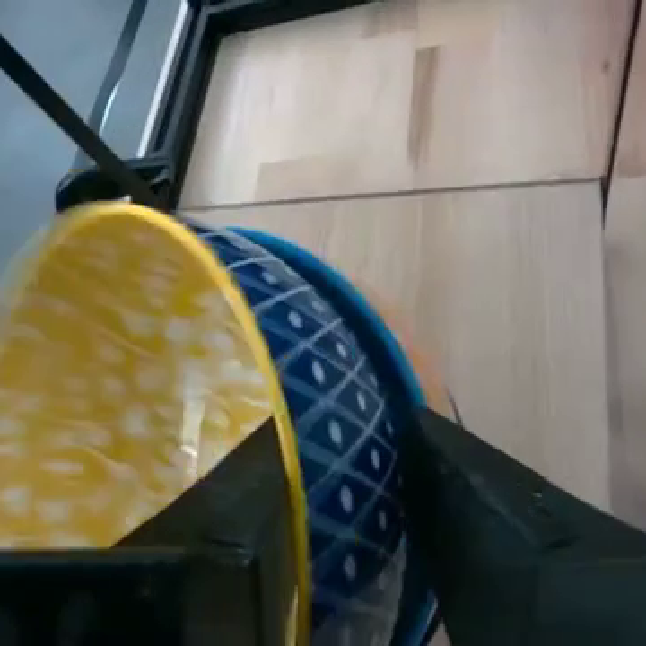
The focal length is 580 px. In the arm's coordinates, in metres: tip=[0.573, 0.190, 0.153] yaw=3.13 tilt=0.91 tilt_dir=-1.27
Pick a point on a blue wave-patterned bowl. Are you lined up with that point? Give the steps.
Blue wave-patterned bowl: at (336, 392)
Going straight down, the gripper lands at: (356, 429)
Offset right in the image ≈ 0.003 m
Offset up in the image ≈ -0.001 m
Image right, in the arm's axes = (cos(yaw), sin(yaw)) = (cos(3.13), sin(3.13)) = (-1.000, 0.012)
Image up, in the arm's axes = (-sin(yaw), cos(yaw)) = (-0.012, -1.000)
Move = offset right × image right + offset up × image up = 0.003 × (-1.000, 0.012) + (-0.001) × (-0.012, -1.000) = (-0.003, 0.001) m
New position = tip + move = (0.573, 0.190) + (-0.003, 0.001) = (0.570, 0.191) m
Length of the move = √((-0.003)² + 0.001²) = 0.003 m
Lined up (within 0.02 m)? 0.003 < 0.02, so yes
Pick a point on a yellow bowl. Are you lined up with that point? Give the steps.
Yellow bowl: at (128, 388)
Going straight down, the gripper lands at: (356, 429)
Offset right in the image ≈ -0.065 m
Offset up in the image ≈ 0.023 m
Image right, in the arm's axes = (cos(yaw), sin(yaw)) = (cos(3.13), sin(3.13)) = (-1.000, 0.012)
Image up, in the arm's axes = (-sin(yaw), cos(yaw)) = (-0.012, -1.000)
Move = offset right × image right + offset up × image up = -0.065 × (-1.000, 0.012) + 0.023 × (-0.012, -1.000) = (0.065, -0.024) m
New position = tip + move = (0.573, 0.190) + (0.065, -0.024) = (0.638, 0.166) m
Length of the move = √(0.065² + (-0.024)²) = 0.069 m
Lined up (within 0.02 m)? 0.069 ≥ 0.02, so no
